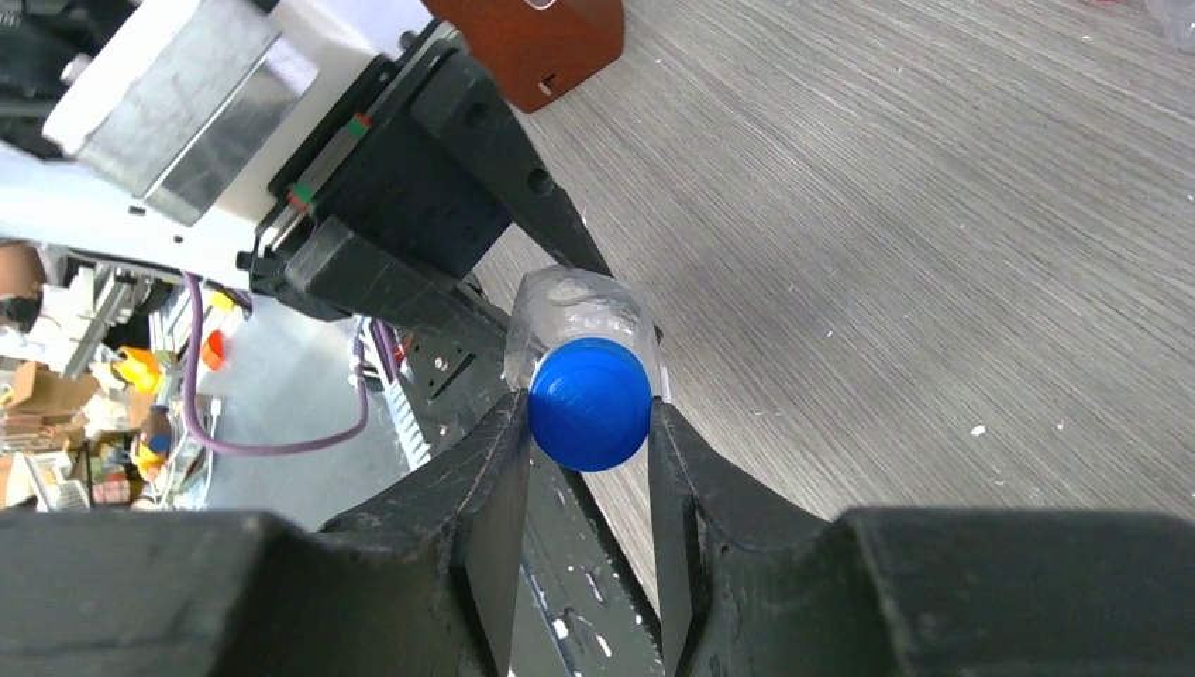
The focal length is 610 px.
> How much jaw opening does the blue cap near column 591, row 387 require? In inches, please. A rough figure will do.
around 1in
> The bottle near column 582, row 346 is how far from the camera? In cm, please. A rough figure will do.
around 14cm
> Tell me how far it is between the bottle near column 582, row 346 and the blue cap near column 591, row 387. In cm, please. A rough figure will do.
around 1cm
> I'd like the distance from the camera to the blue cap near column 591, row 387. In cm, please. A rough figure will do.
around 14cm
